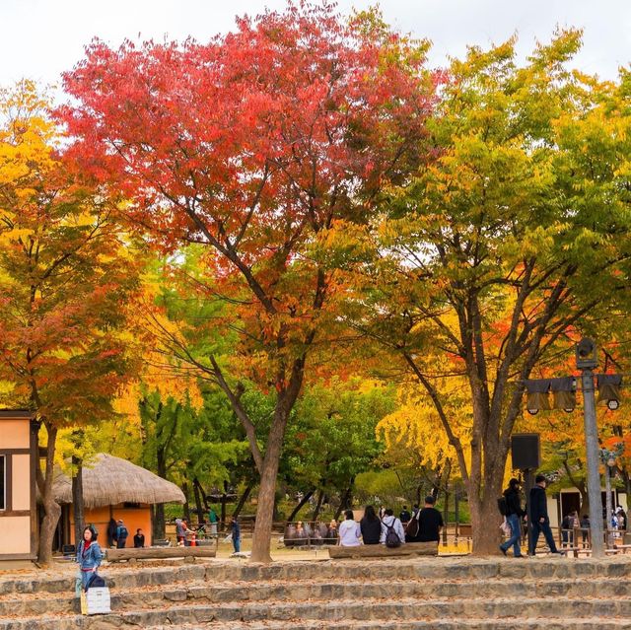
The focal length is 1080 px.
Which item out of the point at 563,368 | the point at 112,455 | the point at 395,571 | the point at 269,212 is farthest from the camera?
the point at 112,455

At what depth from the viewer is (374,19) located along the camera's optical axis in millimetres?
23047

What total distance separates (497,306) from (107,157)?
969 centimetres

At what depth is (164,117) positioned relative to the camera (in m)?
20.8

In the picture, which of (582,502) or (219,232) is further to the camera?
(582,502)

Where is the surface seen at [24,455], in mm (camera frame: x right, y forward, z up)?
(-6512, 24125, -3129)

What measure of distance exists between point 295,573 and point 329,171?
25.8 ft

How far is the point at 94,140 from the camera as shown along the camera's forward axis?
21438 millimetres

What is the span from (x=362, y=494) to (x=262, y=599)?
36467 mm

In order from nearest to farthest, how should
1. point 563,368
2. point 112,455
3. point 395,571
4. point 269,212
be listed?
point 395,571 < point 269,212 < point 563,368 < point 112,455

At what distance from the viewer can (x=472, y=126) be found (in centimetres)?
2105

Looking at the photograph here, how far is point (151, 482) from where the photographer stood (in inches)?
1543

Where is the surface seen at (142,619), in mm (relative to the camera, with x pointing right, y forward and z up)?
(-2780, 17344, -4895)

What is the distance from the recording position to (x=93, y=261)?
2522cm

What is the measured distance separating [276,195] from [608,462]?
17092mm

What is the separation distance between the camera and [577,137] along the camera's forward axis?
19.8 meters

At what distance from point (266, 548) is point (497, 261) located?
7439 mm

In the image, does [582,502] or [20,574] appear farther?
[582,502]

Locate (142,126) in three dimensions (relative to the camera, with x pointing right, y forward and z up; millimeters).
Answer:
(-3354, 20922, 3650)

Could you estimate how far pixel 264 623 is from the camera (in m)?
17.3

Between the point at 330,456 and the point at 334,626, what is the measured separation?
32999mm

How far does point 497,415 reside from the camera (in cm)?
2198

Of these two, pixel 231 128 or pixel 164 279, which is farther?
pixel 164 279
